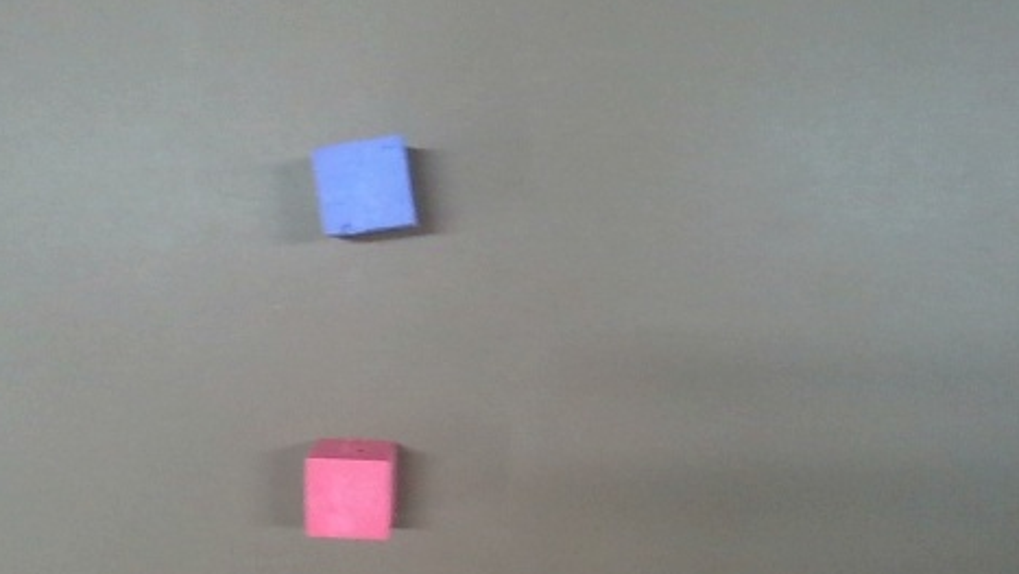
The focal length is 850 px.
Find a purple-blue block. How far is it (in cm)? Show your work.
Position in the image: (361, 177)
Opposite edges: (358, 140), (370, 233)
Apparent size = √((370 - 358)² + (233 - 140)²) = 94 px
Actual size ≈ 6.2 cm
Distance = focal length · actual size / apparent size = 850 · 6.2 / 94 = 56.1 cm
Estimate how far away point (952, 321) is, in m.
0.62
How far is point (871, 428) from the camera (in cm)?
63.8
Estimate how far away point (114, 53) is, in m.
0.62
